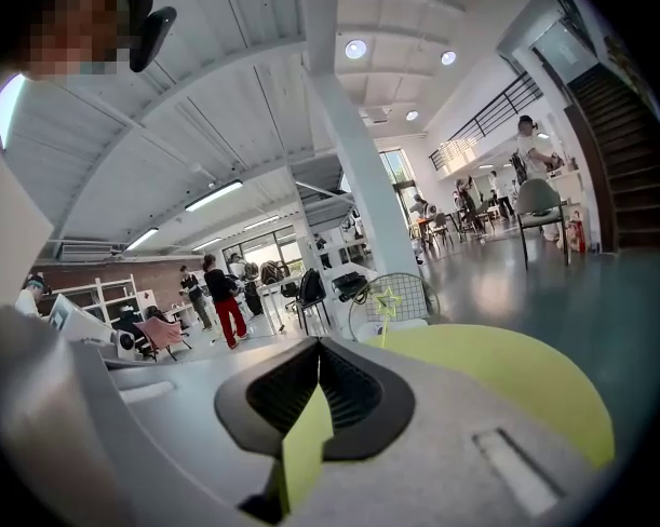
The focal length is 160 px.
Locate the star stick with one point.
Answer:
(388, 302)

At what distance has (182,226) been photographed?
3.17m

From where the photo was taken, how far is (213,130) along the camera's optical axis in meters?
1.33

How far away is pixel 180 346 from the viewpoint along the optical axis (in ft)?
7.89

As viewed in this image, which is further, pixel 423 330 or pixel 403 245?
pixel 403 245

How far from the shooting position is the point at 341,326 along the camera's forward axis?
1.35 metres

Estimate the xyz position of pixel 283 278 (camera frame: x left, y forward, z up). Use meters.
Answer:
(0.864, 2.961, -0.276)

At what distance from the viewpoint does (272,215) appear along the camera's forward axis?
4.03m

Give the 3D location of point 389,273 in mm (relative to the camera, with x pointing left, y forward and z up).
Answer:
(-405, 1082, -71)

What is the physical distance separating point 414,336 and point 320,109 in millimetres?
1690

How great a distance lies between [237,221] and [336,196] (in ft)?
12.07

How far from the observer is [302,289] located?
7.157ft

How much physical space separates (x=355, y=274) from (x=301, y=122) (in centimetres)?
215.7

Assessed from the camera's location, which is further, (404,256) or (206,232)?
(206,232)

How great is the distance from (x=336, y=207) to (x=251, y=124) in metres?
1.55

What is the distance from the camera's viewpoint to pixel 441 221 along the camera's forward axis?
10.412 ft

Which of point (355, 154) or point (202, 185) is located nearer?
point (355, 154)

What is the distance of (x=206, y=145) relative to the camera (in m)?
1.50
